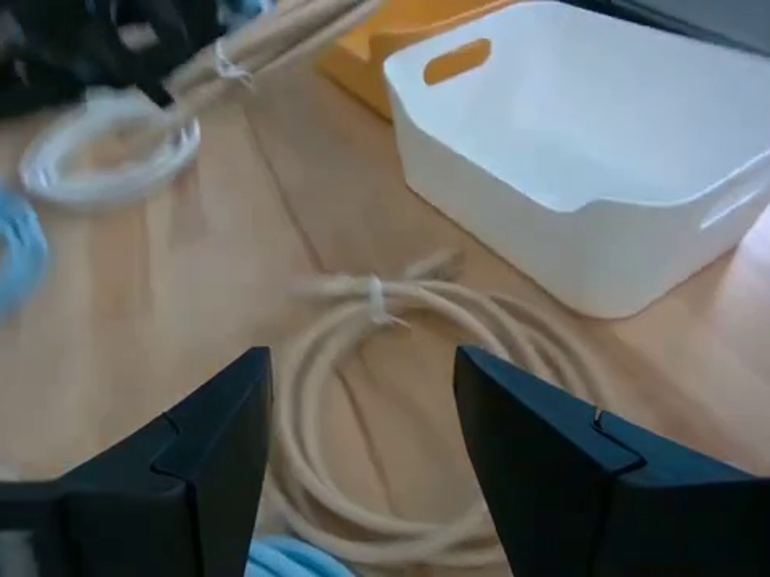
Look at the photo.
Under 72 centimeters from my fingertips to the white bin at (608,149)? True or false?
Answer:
True
